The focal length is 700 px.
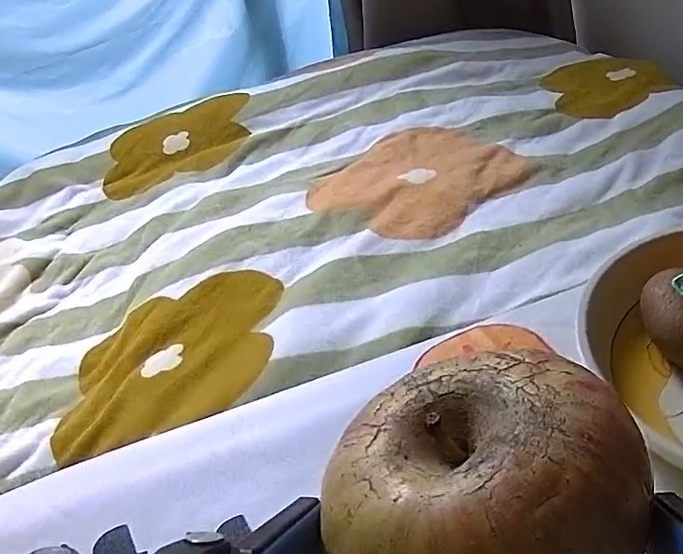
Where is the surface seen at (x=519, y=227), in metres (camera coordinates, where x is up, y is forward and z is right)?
(0.059, 0.785, 0.204)

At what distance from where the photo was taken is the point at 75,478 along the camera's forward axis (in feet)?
1.21

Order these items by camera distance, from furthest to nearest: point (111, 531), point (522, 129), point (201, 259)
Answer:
point (522, 129), point (201, 259), point (111, 531)

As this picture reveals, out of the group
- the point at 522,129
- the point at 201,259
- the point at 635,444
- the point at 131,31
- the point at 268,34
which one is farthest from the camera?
the point at 268,34

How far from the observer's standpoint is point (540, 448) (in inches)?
4.46

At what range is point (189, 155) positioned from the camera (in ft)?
3.63

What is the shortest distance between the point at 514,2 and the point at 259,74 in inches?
23.84

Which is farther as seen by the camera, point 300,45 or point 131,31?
point 300,45

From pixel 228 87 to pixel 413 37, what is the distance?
0.43 metres

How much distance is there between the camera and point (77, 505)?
0.35 m

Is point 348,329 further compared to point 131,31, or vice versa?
point 131,31

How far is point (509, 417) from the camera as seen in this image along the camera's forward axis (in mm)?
121

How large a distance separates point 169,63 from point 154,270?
2.619ft

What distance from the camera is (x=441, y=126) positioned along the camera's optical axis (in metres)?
1.02

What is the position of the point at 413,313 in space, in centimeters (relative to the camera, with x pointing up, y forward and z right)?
(-3.6, 69.0, 7.1)

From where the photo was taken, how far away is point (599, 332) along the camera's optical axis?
1.121 ft

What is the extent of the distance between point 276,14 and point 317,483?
1399 mm

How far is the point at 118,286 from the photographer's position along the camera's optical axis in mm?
875

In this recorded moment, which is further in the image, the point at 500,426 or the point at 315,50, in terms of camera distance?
the point at 315,50

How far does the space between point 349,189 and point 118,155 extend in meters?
0.48

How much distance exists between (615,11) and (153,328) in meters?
1.13

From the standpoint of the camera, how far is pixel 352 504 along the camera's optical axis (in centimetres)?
12.3

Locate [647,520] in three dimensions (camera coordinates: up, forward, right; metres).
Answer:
(-0.045, 0.114, 0.056)
